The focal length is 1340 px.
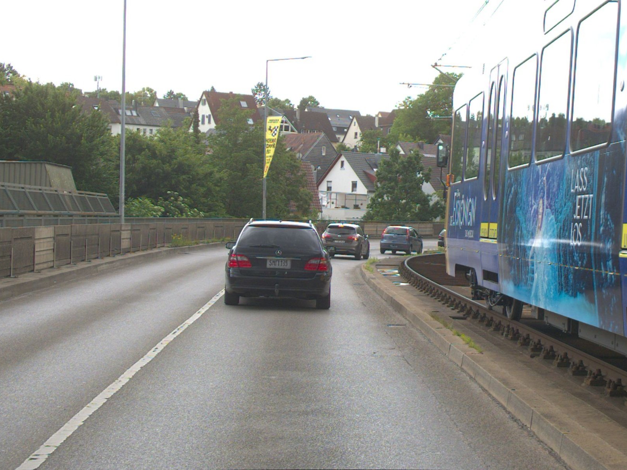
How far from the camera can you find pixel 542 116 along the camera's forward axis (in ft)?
43.0

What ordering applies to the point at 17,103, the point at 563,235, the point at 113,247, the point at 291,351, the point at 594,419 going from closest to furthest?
the point at 594,419 < the point at 563,235 < the point at 291,351 < the point at 113,247 < the point at 17,103

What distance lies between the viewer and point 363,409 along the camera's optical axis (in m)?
10.7

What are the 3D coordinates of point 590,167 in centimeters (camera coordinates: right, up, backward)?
(223, 54, -1079)

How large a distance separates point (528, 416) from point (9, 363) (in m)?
5.67

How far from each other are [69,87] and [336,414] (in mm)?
69888

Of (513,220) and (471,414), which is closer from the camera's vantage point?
(471,414)

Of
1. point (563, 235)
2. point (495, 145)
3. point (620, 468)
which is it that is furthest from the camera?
point (495, 145)

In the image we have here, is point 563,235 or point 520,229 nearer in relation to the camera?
point 563,235

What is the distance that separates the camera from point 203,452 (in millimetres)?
8725

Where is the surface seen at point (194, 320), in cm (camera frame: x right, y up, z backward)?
(-173, -122, -1946)

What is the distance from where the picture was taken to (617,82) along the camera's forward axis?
9804 millimetres

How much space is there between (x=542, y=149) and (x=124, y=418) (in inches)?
206

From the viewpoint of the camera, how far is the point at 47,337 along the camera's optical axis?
643 inches

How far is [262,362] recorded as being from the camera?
14029 mm

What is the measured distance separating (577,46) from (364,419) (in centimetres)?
378

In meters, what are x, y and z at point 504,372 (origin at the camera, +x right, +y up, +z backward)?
(1.73, -1.24, -12.16)

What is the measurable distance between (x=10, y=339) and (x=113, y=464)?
7956 mm

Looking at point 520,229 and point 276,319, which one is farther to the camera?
point 276,319

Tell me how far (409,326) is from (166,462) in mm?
11672

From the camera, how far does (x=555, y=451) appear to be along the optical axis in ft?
29.1

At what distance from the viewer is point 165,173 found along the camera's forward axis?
78366 millimetres

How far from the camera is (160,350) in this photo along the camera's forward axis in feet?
49.0
